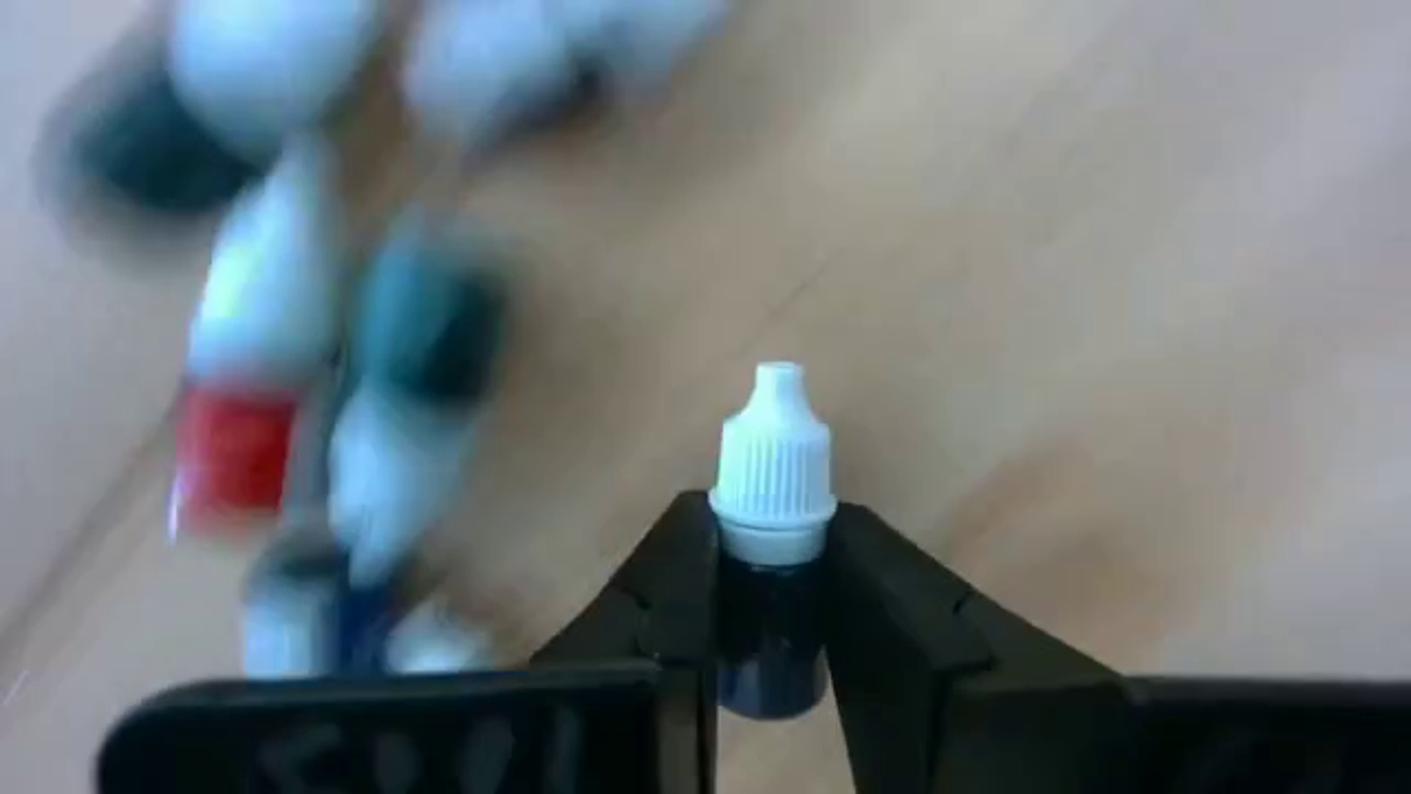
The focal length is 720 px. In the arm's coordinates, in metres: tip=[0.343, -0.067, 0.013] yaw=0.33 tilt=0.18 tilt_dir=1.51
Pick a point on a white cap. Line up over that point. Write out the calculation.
White cap: pixel (772, 466)
Spot straight below the gripper: (777, 530)
Offset right in the picture ~ -0.003 m
Offset up in the picture ~ 0.015 m
Picture right, in the arm's axes = (cos(yaw), sin(yaw)) = (cos(0.33), sin(0.33)) = (0.946, 0.324)
Picture up, in the arm's axes = (-sin(yaw), cos(yaw)) = (-0.324, 0.946)
Move = offset right * picture right + offset up * picture up = -0.003 * (0.946, 0.324) + 0.015 * (-0.324, 0.946) = (-0.008, 0.013) m
Goal = tip + move = (0.343, -0.067) + (-0.008, 0.013) = (0.335, -0.054) m
Distance to move = sqrt((-0.008)**2 + 0.013**2) = 0.015 m
Already lined up (within 0.02 m)? 0.015 < 0.02, so yes
